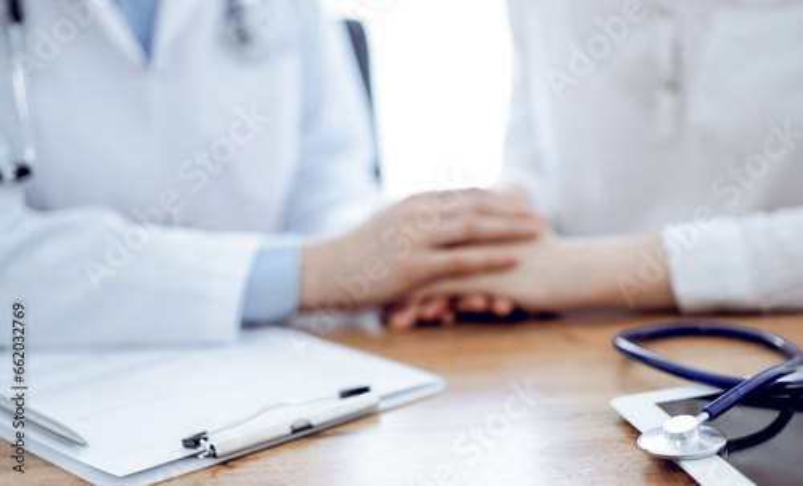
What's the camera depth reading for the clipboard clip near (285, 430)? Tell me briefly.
Roughly 56.5 cm.

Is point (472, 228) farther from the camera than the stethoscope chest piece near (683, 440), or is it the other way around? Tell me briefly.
Point (472, 228).

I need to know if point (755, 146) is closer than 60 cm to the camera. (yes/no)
no

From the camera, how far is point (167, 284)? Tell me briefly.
Approximately 74.4 cm.

